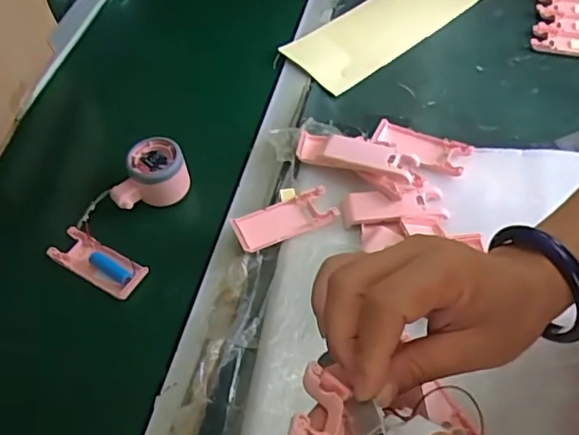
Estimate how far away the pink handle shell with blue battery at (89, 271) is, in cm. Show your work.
Endpoints: (50, 247), (130, 294)
True size ≈ 9.4 cm
Size in the image = √((130 − 50)² + (294 − 247)²) = 93 px
Focal length ≈ 560 px
Distance = focal length × true size ÷ size in the image = 560 × 9.4 ÷ 93 = 56.6 cm
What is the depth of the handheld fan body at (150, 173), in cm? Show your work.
Endpoints: (110, 189), (189, 189)
True size ≈ 8.4 cm
Size in the image = 189 − 110 = 79 px
Distance = focal length × true size ÷ size in the image = 560 × 8.4 ÷ 79 = 59.5 cm
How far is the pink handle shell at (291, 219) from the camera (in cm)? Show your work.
Endpoints: (240, 244), (336, 208)
True size ≈ 10.4 cm
Size in the image = √((336 − 240)² + (244 − 208)²) = 103 px
Distance = focal length × true size ÷ size in the image = 560 × 10.4 ÷ 103 = 56.5 cm
